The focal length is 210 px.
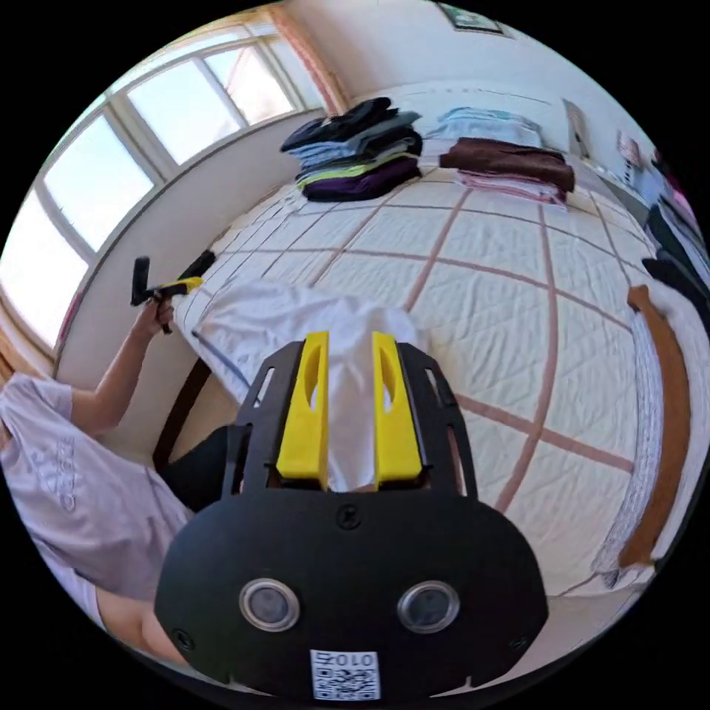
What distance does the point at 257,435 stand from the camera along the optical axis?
0.067 meters

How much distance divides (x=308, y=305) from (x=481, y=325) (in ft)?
0.790

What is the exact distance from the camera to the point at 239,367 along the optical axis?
317 mm

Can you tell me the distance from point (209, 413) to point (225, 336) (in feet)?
3.711

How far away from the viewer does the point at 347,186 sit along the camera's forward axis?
484mm

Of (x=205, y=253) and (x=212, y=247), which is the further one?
(x=212, y=247)

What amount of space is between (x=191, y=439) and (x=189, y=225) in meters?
1.396

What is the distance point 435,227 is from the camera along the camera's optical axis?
0.314 meters

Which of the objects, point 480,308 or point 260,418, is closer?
point 260,418

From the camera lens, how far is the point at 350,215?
440 millimetres

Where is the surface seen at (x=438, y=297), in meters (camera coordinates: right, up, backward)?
(0.106, 0.081, -0.242)

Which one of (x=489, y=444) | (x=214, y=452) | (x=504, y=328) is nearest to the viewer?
(x=489, y=444)

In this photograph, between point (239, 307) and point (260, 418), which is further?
point (239, 307)

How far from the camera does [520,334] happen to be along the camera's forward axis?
0.183 m

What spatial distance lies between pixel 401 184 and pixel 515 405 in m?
0.635

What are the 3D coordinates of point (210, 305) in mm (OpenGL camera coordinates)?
(-389, 151, -470)

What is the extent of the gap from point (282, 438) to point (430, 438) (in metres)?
0.052

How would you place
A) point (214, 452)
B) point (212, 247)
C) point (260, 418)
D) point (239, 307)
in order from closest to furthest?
point (260, 418) < point (214, 452) < point (239, 307) < point (212, 247)

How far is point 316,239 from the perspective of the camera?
1.399ft

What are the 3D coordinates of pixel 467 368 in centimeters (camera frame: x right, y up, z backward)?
(11.4, -0.7, -19.1)

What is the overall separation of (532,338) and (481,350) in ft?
0.212

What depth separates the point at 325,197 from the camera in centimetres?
54.7

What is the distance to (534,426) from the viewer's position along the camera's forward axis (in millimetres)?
142
